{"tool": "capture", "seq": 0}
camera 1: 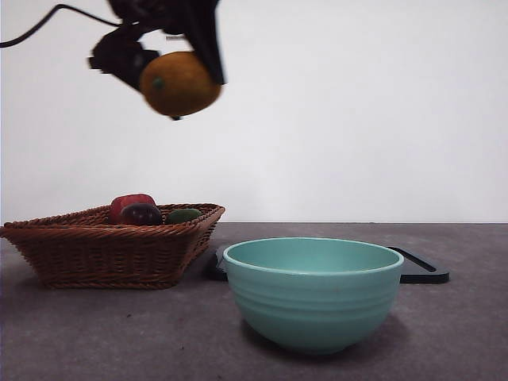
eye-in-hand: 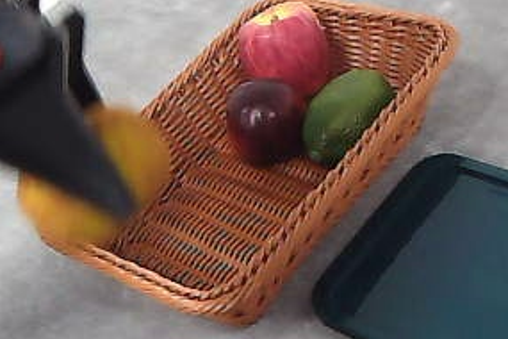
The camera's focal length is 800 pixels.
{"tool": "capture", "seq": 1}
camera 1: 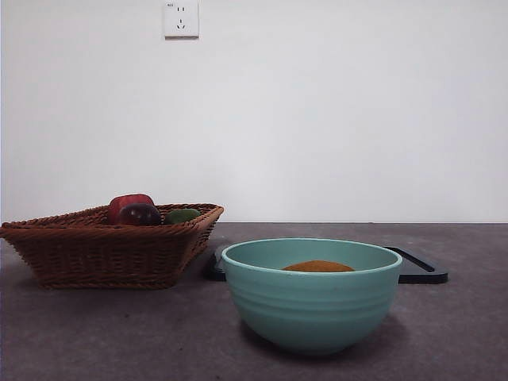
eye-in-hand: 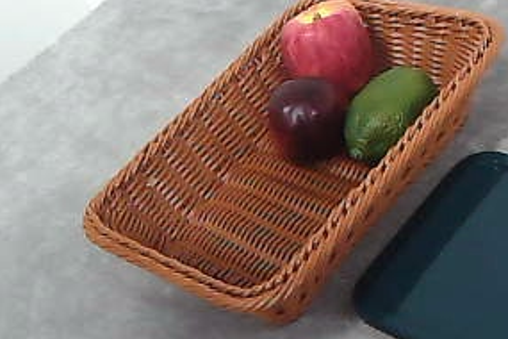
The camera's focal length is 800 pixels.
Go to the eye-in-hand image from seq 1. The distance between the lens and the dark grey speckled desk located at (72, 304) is 60.5 centimeters.
